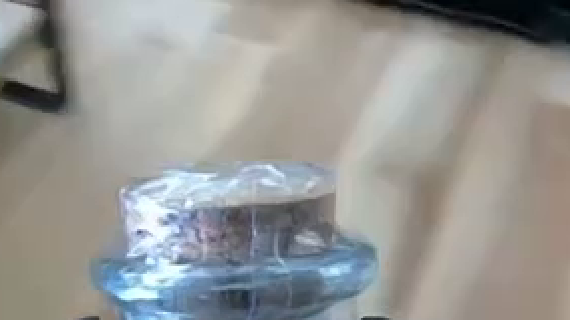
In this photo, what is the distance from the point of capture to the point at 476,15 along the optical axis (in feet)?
1.167

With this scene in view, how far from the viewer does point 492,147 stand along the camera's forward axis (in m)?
0.285

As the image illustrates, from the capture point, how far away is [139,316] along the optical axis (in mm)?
81

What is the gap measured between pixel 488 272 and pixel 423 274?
0.022 meters

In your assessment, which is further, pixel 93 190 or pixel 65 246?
pixel 93 190

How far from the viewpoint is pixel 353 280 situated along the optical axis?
0.083 m

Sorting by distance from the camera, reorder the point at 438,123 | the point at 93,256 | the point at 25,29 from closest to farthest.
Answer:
1. the point at 93,256
2. the point at 25,29
3. the point at 438,123

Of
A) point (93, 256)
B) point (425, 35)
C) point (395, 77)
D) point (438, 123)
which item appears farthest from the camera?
point (425, 35)

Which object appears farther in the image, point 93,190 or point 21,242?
point 93,190

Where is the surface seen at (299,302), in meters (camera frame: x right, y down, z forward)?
(0.002, 0.017, 0.078)

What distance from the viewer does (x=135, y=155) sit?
0.268 meters

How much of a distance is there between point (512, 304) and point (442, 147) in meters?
0.080

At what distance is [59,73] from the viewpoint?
0.891ft

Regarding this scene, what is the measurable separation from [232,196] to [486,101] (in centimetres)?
24.6

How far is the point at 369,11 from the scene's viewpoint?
0.365 meters

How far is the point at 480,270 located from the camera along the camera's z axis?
234 mm

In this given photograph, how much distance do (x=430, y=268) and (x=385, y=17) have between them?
0.170m

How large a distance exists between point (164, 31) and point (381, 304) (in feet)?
0.639

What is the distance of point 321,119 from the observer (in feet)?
0.963

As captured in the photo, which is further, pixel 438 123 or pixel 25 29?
pixel 438 123

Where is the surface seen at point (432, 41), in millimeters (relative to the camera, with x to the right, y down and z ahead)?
(69, -57, 346)

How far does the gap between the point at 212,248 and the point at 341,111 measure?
223 millimetres

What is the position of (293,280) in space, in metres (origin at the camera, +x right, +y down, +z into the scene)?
(0.001, 0.014, 0.078)
